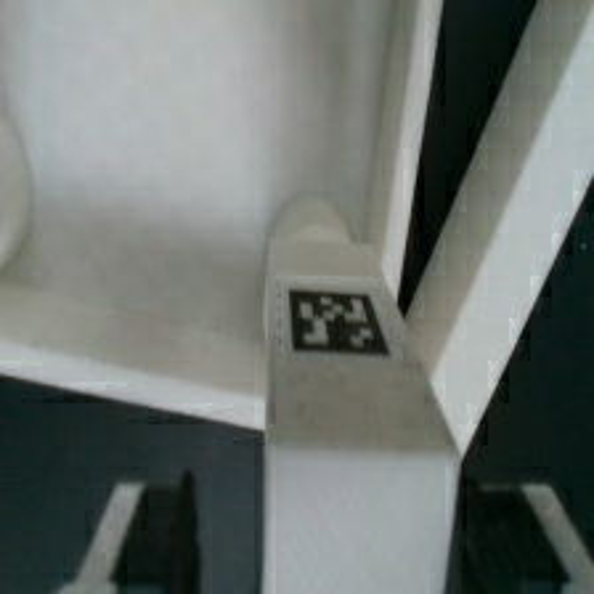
Is the leg at 340,399 nearer the camera than the spot at pixel 9,271 is? Reply YES or NO.
Answer: YES
Is the spot at pixel 499,430 nearer the camera than the spot at pixel 409,152 is? Reply YES or NO.
Answer: NO
Is the spot at pixel 399,361 nearer the camera than the spot at pixel 308,128 is? Reply YES or NO.
Answer: YES
Length of the straight line joining the spot at pixel 33,361 and the leg at 340,399?
Answer: approximately 11.3 cm
Calculate the distance from the spot at pixel 399,361 to the spot at pixel 499,430.
Answer: approximately 11.7 cm
What's the camera's distance to the spot at pixel 33,361?
Answer: approximately 13.7 cm
What distance is there between the spot at pixel 263,271 and the spot at pixel 308,128?
Answer: approximately 3.4 cm
